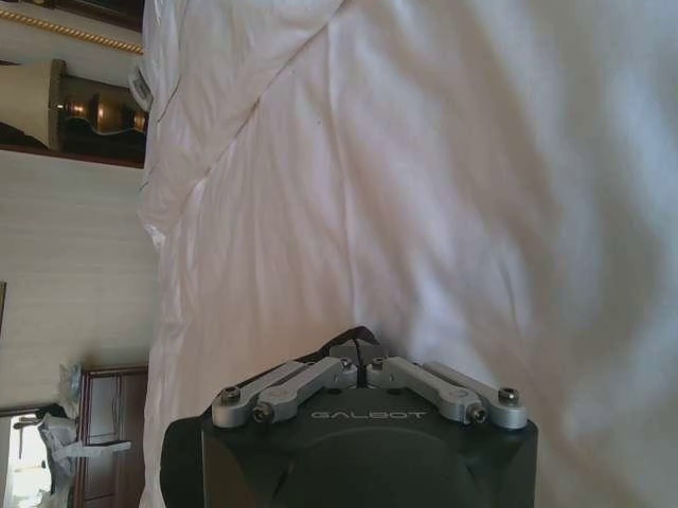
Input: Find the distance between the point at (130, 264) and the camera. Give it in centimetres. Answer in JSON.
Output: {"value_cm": 326.5}
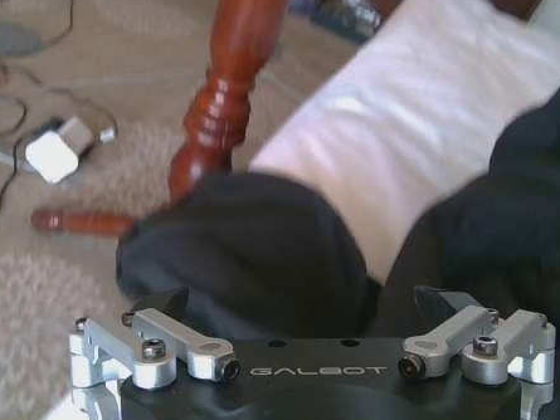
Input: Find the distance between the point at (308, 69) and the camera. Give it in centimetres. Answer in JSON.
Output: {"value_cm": 231.6}
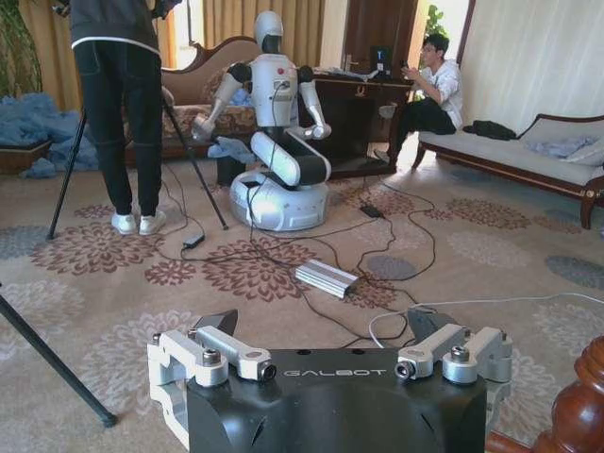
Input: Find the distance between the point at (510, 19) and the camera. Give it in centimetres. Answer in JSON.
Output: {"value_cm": 346.8}
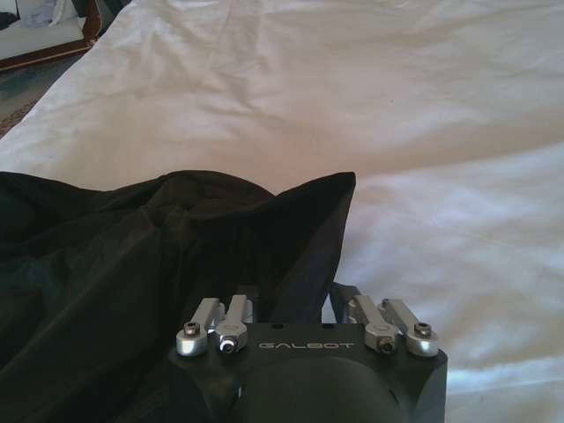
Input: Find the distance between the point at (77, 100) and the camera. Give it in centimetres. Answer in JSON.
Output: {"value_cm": 66.0}
